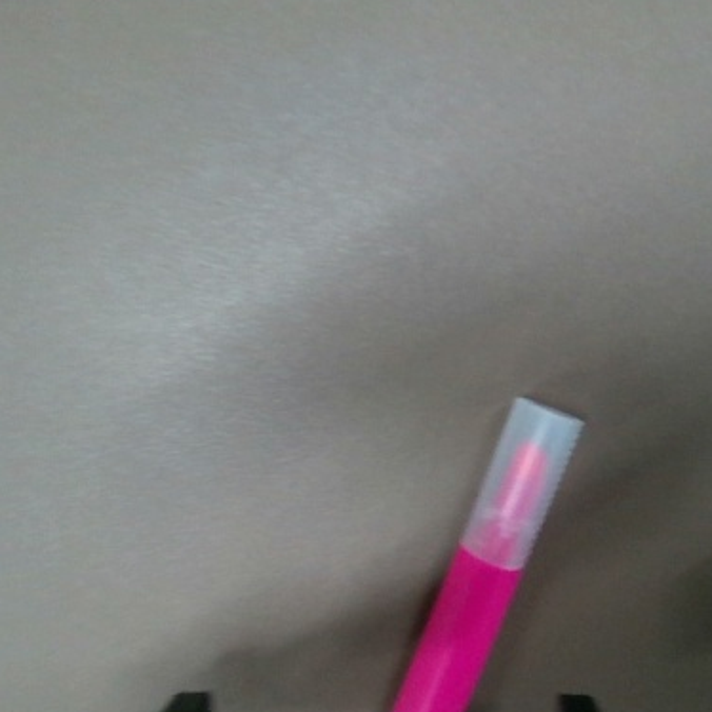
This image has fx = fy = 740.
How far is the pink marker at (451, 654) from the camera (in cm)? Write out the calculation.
Physical size ≈ 1.5 cm
Opposite edges: (418, 641), (482, 667)
Size in the image = √((482 - 418)² + (667 - 641)²) = 69 px
Distance from the camera = focal length · physical size / size in the image = 740 · 1.5 / 69 = 16.1 cm
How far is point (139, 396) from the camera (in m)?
0.161
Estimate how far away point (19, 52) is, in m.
0.149
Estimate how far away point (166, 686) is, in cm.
17.3
